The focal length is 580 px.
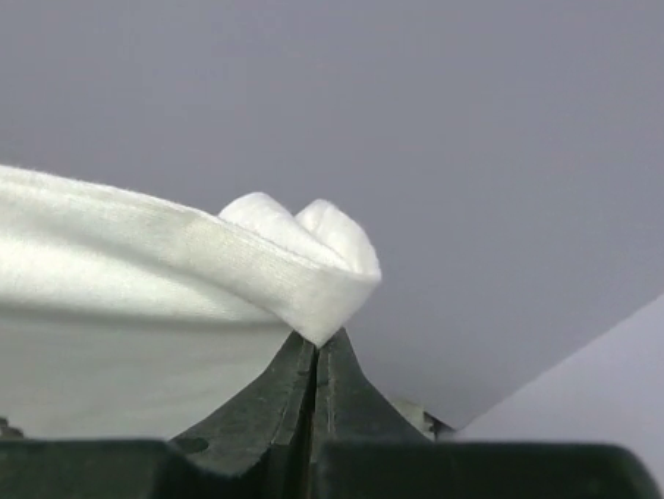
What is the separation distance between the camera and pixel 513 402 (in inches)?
22.73

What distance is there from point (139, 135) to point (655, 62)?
1.060 ft

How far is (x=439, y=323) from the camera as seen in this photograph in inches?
21.12

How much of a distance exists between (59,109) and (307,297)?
0.332m

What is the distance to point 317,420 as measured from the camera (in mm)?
86

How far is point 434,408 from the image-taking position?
67.6 centimetres

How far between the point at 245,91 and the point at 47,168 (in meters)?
0.179

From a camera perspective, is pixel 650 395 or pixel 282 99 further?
pixel 650 395

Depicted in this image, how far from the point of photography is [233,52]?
13.44 inches

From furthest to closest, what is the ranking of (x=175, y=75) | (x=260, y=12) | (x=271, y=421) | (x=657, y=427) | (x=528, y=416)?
1. (x=528, y=416)
2. (x=657, y=427)
3. (x=175, y=75)
4. (x=260, y=12)
5. (x=271, y=421)

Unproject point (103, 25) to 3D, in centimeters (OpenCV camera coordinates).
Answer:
(-13.3, -13.0, 33.8)

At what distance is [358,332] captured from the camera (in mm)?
568

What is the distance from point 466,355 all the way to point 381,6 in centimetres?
36.9

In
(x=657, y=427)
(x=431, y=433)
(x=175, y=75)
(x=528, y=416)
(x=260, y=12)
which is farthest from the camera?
(x=431, y=433)

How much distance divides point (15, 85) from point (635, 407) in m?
0.497

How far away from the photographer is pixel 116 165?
1.395ft

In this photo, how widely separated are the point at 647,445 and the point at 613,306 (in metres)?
0.116

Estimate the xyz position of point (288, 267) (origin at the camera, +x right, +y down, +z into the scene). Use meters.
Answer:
(-0.010, 0.004, 0.129)

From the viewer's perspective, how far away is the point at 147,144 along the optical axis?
15.98 inches

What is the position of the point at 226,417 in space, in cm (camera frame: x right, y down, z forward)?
(-1.6, 2.5, 8.6)

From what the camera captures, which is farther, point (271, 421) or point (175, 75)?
point (175, 75)

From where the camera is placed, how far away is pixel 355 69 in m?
0.342

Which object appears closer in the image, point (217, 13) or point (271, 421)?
point (271, 421)
